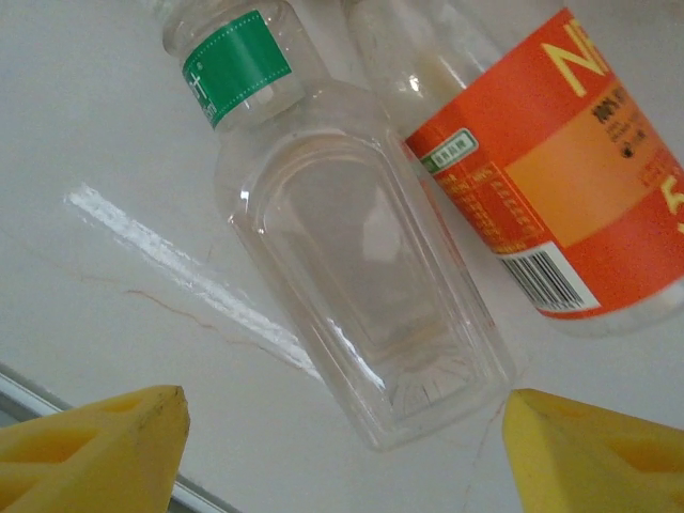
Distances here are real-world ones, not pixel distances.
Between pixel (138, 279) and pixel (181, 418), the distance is 10.0cm.
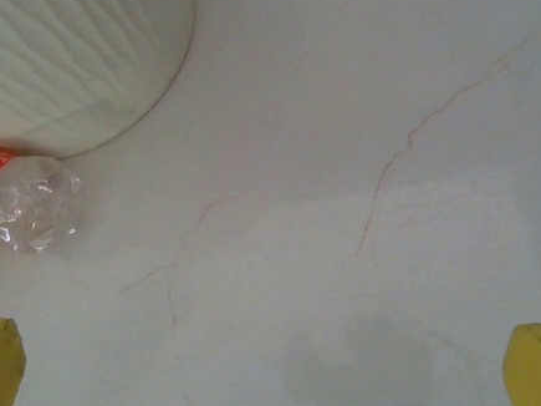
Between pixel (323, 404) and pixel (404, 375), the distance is 4.9cm.
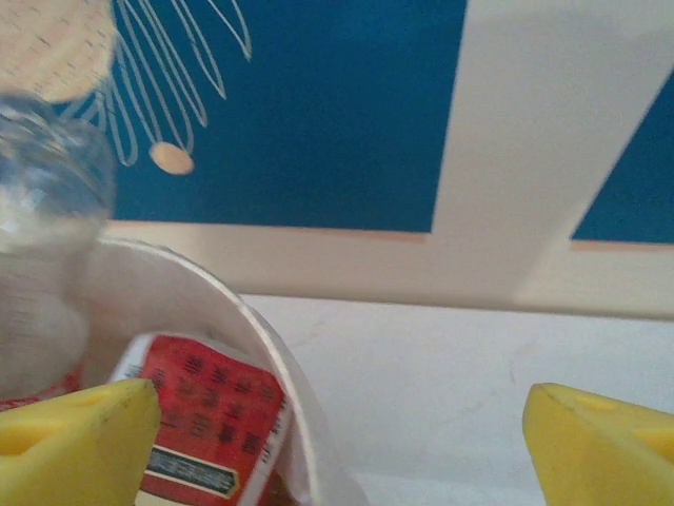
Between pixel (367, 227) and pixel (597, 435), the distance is 33.3cm.
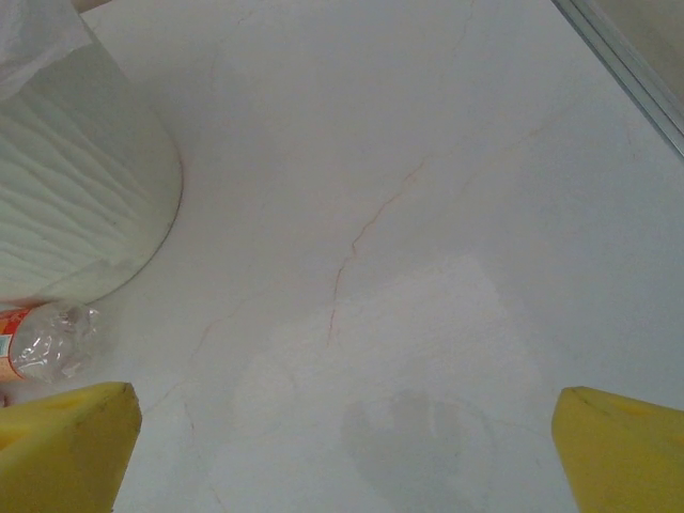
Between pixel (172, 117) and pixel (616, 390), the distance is 45.8cm.
